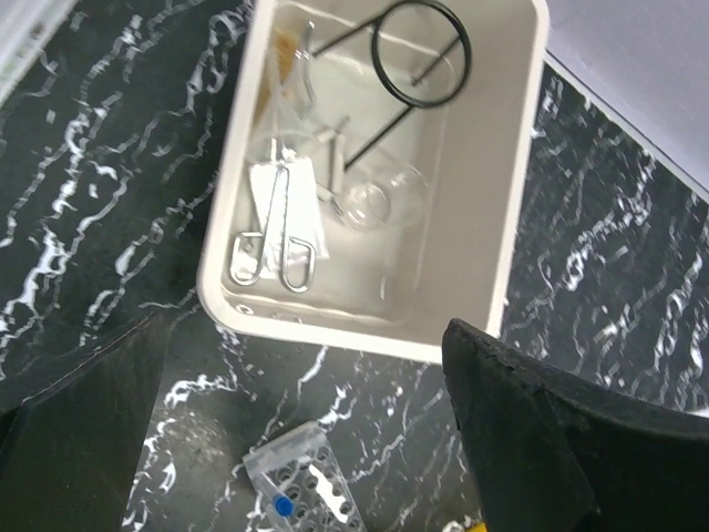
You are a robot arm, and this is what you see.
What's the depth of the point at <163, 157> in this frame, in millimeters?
407mm.
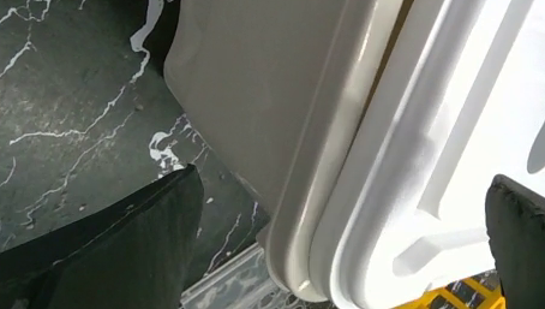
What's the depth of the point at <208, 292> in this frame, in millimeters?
375mm.
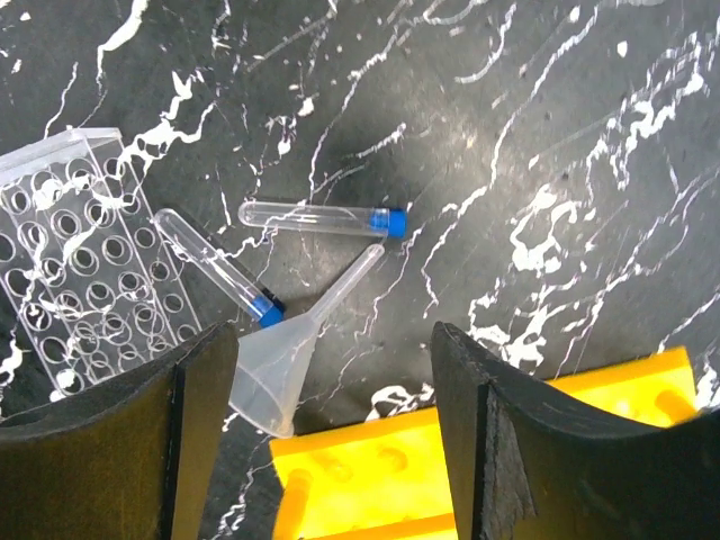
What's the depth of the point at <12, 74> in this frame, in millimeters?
242mm.
